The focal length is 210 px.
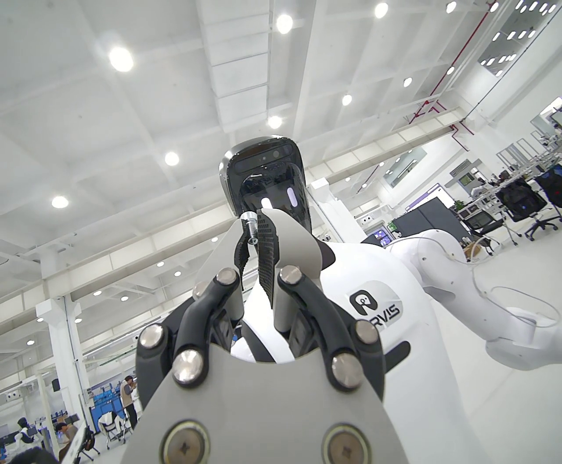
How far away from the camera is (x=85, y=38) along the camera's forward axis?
2.21m

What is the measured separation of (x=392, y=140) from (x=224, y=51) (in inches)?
211.20

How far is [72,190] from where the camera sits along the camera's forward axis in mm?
3657

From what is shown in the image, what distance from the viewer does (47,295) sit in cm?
432.6

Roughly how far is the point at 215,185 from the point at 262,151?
4867 millimetres

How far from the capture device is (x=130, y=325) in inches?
236.78

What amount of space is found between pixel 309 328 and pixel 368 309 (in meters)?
0.24

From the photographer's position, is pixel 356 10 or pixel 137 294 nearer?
pixel 356 10

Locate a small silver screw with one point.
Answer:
(250, 228)

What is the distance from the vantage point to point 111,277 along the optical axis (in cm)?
485.3

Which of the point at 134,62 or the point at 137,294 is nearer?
the point at 134,62

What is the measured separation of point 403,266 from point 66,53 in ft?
12.44

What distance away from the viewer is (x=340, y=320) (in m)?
0.07

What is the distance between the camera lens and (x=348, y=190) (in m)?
7.11

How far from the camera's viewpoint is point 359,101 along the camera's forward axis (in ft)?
16.00

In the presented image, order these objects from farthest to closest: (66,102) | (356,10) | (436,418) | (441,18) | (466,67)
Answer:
(466,67), (441,18), (356,10), (66,102), (436,418)

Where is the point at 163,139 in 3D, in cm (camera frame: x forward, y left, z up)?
(369.5, 184.2, 147.8)

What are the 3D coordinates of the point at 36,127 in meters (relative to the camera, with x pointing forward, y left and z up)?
(2.706, 3.161, 1.334)
